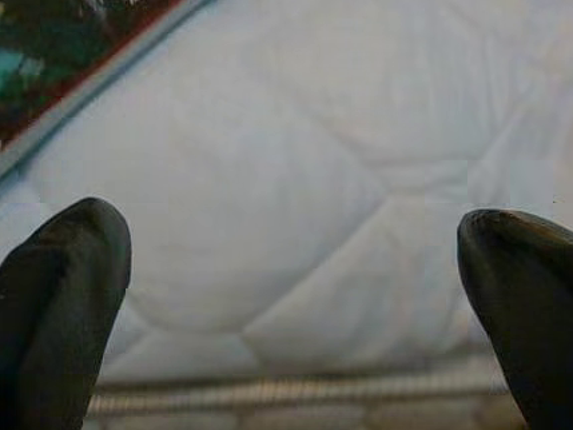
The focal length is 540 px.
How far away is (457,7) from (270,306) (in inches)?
7.40

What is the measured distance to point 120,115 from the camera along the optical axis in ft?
0.71

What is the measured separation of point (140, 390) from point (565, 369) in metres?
0.20

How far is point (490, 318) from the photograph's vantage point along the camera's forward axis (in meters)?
0.10

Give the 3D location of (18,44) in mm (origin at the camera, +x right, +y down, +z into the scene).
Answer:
(-110, -69, 211)

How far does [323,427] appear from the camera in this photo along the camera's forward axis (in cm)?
30.5

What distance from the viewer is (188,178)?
0.712 ft

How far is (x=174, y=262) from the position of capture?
212mm

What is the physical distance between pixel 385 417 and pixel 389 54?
0.19 meters

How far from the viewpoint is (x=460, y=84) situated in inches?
10.40

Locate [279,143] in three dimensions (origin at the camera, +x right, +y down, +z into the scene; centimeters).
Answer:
(-0.3, -3.0, 23.0)

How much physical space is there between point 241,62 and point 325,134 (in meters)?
0.05

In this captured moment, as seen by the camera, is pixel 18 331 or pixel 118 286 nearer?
pixel 18 331

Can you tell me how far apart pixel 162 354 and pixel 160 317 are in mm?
17

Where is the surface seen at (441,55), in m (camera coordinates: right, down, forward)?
(0.077, -0.079, 0.269)

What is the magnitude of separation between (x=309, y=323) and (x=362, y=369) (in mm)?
43

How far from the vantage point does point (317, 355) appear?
238 millimetres

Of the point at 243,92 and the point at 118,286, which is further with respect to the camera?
the point at 243,92

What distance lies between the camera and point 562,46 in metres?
0.29

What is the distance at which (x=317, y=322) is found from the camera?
231 millimetres

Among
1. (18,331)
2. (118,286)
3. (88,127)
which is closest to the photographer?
(18,331)

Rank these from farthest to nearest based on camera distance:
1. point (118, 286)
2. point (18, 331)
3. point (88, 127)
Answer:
point (88, 127) → point (118, 286) → point (18, 331)
